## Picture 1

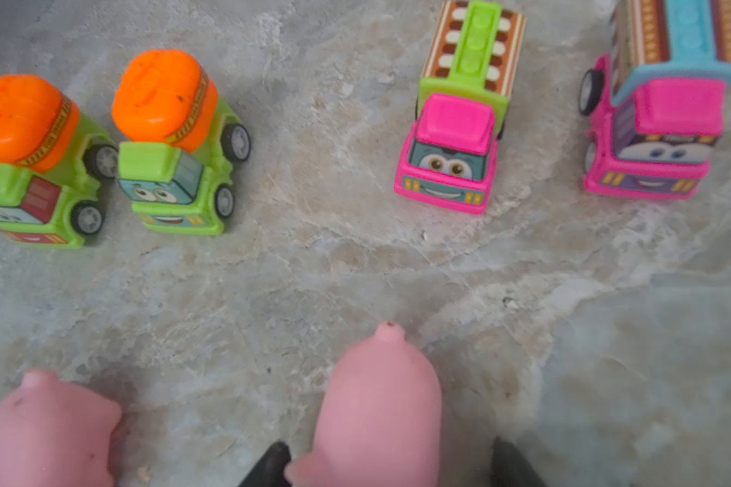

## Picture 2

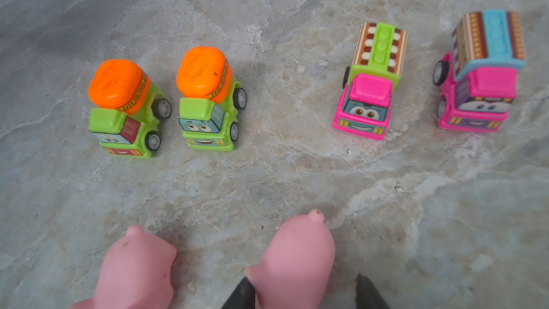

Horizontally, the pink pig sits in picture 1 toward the left.
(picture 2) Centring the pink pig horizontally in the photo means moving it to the right.
